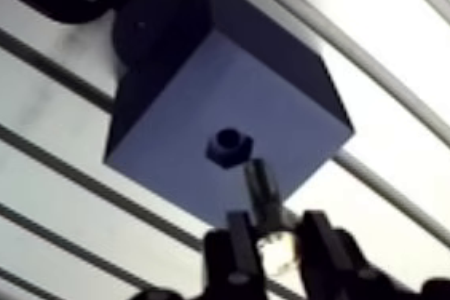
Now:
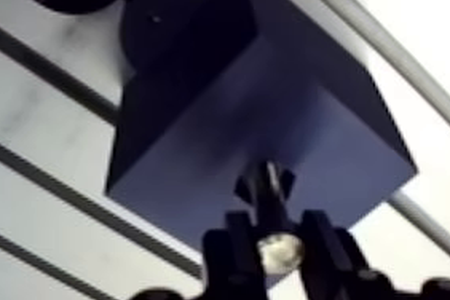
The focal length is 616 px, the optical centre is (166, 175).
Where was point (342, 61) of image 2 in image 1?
[297, 51]
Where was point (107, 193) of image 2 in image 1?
[105, 163]
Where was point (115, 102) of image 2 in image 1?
[112, 95]
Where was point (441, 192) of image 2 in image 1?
[399, 163]
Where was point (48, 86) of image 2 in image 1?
[57, 85]
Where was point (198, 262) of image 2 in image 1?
[191, 232]
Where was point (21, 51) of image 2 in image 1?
[33, 56]
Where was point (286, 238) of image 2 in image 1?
moved
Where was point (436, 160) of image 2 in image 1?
[392, 135]
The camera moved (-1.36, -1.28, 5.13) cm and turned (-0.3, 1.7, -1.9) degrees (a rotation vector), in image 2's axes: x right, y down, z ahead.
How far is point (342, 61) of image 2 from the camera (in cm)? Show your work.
In image 1: (297, 51)
Lens distortion: too large to triangulate
Depth ~ 21.9 cm
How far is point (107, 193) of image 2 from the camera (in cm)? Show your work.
In image 1: (105, 163)
Lens distortion: small
Without the rotation = (105, 163) rotated by (0.3, -1.7, 1.9) degrees = (87, 157)
Shift in y = 157 - 193 = -36 px
Pixels from centre = 157 - 175 = -18 px
Depth = (focal length * move down - pixels from centre * move ahead) / shift = (616 * (-1.28) - (-18) * 5.13) / (-36) = (-788.48 - (-92.34)) / (-36) = -696.14 / (-36) = 19.3 cm
